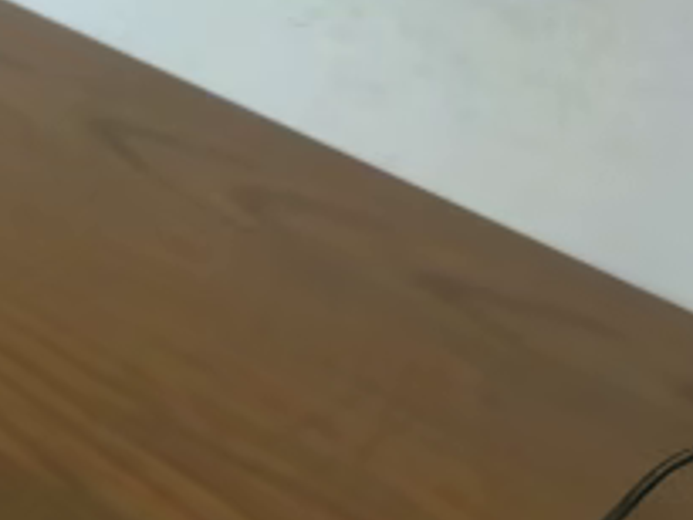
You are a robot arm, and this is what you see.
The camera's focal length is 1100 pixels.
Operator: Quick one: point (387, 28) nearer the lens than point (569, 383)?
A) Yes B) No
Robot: B
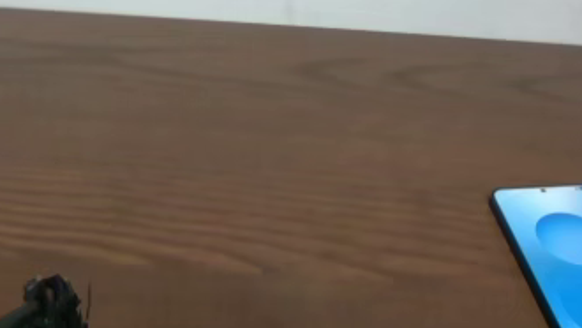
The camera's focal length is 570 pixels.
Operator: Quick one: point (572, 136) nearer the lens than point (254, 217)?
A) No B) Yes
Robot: A
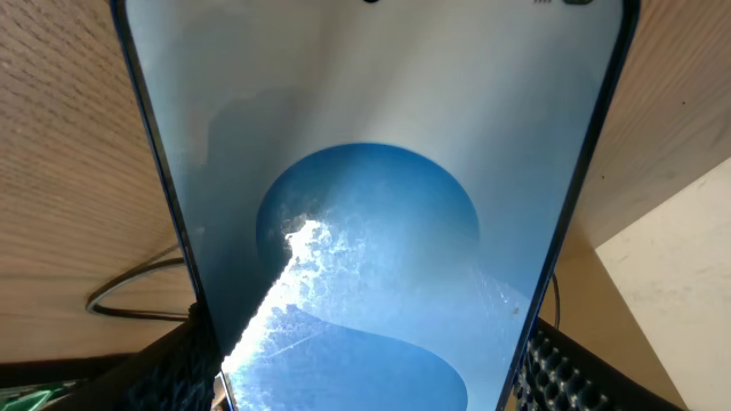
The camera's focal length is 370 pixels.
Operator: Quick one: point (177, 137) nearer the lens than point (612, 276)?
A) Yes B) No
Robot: A
